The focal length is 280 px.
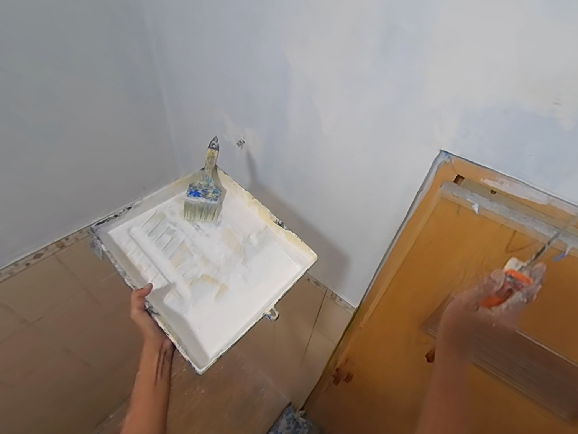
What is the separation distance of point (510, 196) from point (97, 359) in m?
1.732

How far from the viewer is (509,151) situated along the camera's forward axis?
1.457 ft

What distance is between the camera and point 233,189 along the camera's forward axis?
0.672 metres

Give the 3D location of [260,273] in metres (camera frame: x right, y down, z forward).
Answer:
(-0.061, 0.119, 0.605)

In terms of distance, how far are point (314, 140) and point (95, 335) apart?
4.462ft

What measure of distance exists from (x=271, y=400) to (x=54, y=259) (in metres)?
1.680

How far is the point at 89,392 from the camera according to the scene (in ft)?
4.462

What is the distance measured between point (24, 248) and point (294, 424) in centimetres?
196.7

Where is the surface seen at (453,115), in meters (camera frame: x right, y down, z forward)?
(0.284, -0.175, 0.492)

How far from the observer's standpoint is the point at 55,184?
2.615 ft

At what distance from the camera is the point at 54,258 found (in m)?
1.016

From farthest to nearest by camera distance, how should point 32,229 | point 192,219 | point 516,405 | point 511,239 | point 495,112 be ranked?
point 32,229, point 516,405, point 192,219, point 511,239, point 495,112

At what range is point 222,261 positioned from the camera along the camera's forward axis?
585 millimetres

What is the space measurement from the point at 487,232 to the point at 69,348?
5.295 ft

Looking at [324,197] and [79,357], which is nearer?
[324,197]

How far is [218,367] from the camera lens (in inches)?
81.06

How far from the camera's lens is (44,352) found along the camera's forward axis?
1.181 metres

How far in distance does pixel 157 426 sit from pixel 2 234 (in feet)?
2.524

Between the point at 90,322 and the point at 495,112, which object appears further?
the point at 90,322

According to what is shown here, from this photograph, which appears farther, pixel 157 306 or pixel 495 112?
pixel 157 306

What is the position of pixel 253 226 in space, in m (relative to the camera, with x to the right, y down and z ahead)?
(-0.079, 0.021, 0.636)

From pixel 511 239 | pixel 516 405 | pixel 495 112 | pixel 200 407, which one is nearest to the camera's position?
pixel 495 112

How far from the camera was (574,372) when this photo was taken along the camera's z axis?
1.941ft
